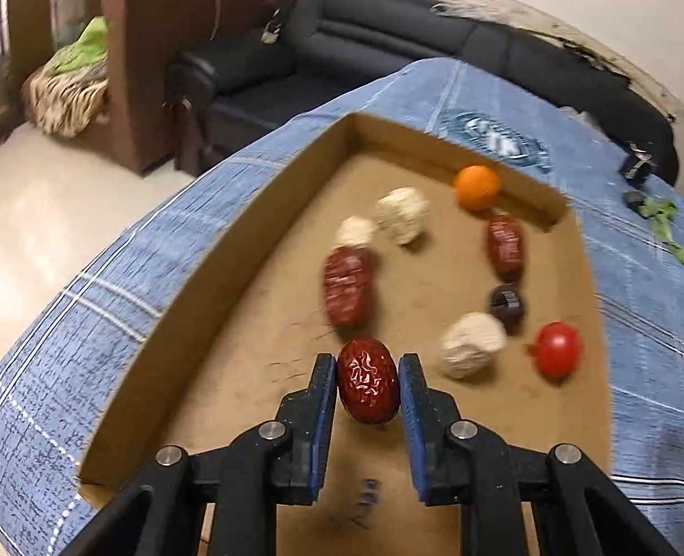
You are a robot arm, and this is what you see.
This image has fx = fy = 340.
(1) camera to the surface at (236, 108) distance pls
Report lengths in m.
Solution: ~1.022 m
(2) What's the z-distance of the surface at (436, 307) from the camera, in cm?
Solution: ~18.8 cm
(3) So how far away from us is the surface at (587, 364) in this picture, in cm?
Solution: ~15.5 cm
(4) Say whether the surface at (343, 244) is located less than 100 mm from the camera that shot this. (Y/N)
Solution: N
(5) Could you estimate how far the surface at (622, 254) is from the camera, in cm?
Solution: ~26.9 cm
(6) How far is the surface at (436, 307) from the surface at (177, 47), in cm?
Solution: ~141.3 cm
